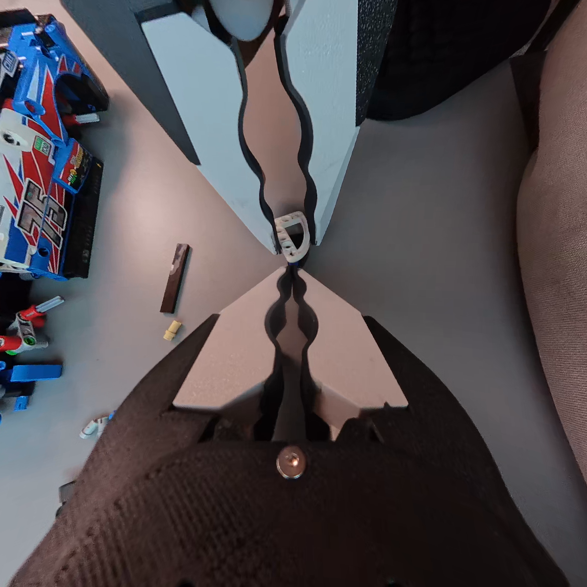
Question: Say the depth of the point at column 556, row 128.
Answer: Measured from the camera, the point at column 556, row 128 is 4.8 inches away.

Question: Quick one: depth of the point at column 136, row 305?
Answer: Looking through the camera, the point at column 136, row 305 is about 6.4 inches away.

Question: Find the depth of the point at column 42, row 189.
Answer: In camera coordinates, the point at column 42, row 189 has a depth of 6.2 inches.

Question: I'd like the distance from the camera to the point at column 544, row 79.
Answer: The scene depth at the point at column 544, row 79 is 5.5 inches.

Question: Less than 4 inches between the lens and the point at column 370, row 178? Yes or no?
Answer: No

